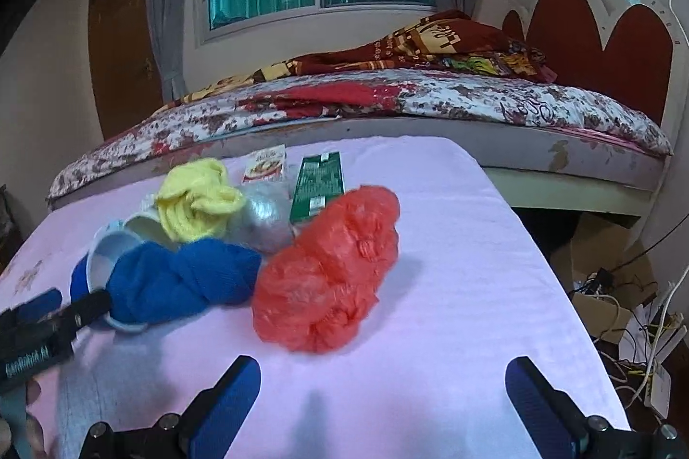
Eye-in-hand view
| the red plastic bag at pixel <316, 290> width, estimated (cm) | 5.3 |
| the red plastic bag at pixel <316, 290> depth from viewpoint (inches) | 5.5 |
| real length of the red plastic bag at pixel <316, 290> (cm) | 10.2 |
